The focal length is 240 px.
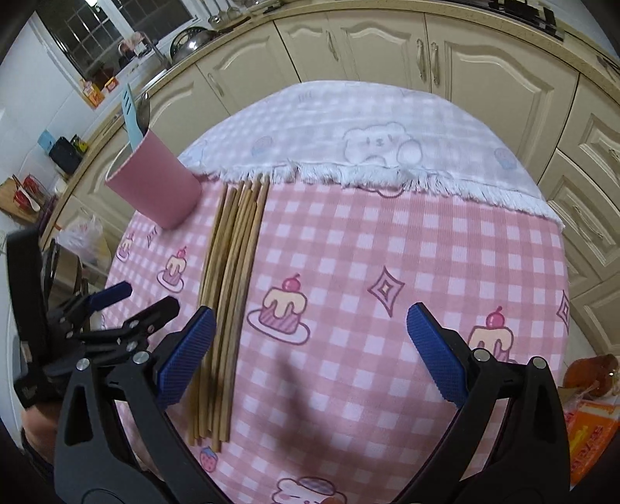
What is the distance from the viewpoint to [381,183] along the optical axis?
19.2cm

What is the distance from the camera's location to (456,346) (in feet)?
0.24

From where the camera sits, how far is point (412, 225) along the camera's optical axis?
6.77 inches

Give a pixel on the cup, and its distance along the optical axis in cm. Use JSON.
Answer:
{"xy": [154, 190], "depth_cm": 22.1}

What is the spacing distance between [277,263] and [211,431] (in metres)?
0.16

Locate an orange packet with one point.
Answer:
[589, 434]

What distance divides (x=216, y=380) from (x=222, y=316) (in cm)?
5.6

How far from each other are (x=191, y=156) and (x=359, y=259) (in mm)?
321

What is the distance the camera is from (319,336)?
15.7 cm

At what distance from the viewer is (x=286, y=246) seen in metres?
0.20

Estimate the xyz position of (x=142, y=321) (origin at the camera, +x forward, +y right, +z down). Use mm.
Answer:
(130, -119, 58)

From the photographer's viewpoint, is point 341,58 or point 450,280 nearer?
point 450,280

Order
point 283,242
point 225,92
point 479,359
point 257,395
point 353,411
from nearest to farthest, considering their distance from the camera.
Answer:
point 479,359
point 353,411
point 257,395
point 283,242
point 225,92

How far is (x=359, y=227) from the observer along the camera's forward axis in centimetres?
18.6

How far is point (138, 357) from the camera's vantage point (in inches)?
2.49

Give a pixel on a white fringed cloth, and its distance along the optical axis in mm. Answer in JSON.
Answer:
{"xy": [368, 131], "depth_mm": 229}

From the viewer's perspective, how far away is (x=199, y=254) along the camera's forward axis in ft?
0.76

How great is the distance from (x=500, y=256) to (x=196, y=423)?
0.28 metres

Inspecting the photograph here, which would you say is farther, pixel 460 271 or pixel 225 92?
pixel 225 92

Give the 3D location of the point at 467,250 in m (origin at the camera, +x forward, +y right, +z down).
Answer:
(0.148, 0.113, 0.008)
